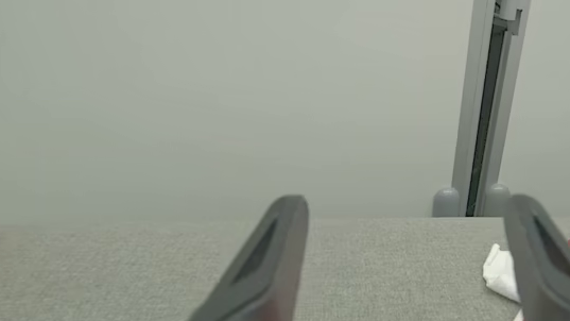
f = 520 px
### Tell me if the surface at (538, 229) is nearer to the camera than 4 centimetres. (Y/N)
N.

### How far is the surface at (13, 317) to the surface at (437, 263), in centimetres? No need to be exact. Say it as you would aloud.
Twenty-six centimetres.

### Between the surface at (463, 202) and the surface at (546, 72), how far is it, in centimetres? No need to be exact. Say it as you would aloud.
Twenty-three centimetres.

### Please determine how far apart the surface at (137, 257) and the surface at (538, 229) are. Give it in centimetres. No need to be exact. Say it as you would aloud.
Thirty-five centimetres.

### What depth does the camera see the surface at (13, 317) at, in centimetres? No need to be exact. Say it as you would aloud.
Thirty-four centimetres.

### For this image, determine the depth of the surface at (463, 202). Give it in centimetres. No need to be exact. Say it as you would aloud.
Seventy-five centimetres.

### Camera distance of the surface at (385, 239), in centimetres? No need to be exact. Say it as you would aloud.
Forty centimetres.

